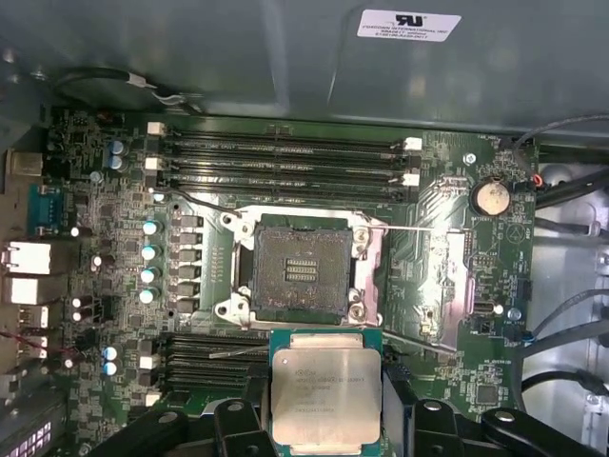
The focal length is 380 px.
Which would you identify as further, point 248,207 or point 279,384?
point 248,207

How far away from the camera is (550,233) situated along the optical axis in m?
0.249

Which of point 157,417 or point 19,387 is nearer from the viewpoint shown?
point 157,417

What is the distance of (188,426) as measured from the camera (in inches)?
4.01

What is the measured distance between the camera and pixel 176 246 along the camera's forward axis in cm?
23.2

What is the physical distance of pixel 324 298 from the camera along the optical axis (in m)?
0.231

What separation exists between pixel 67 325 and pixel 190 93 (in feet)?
0.526

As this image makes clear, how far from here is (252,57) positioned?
154 mm

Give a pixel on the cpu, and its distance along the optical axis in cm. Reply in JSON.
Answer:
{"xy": [324, 390], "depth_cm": 14.1}

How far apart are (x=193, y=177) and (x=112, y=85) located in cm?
6.5

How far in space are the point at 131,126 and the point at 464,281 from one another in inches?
8.97

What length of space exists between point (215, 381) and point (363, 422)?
12.1 cm

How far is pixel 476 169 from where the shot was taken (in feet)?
0.765

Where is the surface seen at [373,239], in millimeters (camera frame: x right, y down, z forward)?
(41, 4, 226)

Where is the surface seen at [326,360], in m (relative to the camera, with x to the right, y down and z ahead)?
(0.008, 0.048, 0.142)

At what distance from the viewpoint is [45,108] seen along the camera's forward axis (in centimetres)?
19.2

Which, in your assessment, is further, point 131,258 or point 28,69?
point 131,258

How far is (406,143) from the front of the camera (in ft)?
0.706
